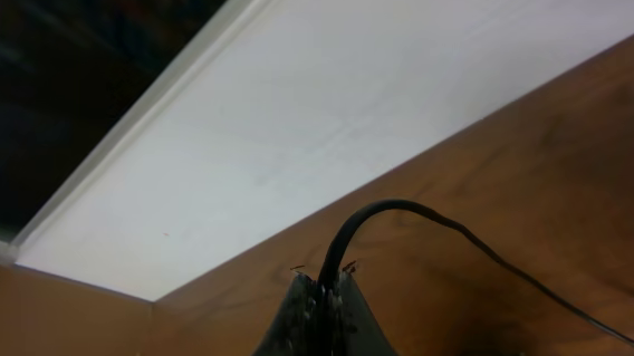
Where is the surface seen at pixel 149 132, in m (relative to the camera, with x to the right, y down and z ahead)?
(-0.265, -0.072, 0.569)

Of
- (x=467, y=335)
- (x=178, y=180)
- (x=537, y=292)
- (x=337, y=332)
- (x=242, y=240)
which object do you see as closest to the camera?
(x=337, y=332)

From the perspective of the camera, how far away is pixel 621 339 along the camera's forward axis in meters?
0.345

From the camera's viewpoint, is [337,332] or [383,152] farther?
[383,152]

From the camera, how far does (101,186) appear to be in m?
0.663

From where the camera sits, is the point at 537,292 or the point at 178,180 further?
the point at 178,180

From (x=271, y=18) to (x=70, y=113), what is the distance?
0.750m

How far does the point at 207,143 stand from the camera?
0.588 metres

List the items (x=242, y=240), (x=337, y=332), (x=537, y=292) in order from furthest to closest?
1. (x=242, y=240)
2. (x=537, y=292)
3. (x=337, y=332)

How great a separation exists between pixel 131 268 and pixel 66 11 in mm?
808

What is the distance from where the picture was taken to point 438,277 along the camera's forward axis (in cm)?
49.9

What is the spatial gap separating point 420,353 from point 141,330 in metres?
0.838

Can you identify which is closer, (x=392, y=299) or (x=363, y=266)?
(x=392, y=299)

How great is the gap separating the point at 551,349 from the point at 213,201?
0.569 m

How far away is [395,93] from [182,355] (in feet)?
2.405

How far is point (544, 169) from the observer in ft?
1.544

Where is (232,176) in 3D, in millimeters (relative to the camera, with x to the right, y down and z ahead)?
(-151, -2, 650)

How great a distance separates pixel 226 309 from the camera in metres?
0.790

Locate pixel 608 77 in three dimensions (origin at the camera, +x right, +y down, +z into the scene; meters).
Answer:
(0.383, -0.132, 0.468)

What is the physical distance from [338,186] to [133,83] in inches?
33.66

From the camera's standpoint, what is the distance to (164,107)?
1.758 feet

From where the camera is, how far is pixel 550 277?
16.04 inches

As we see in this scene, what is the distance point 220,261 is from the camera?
882 millimetres
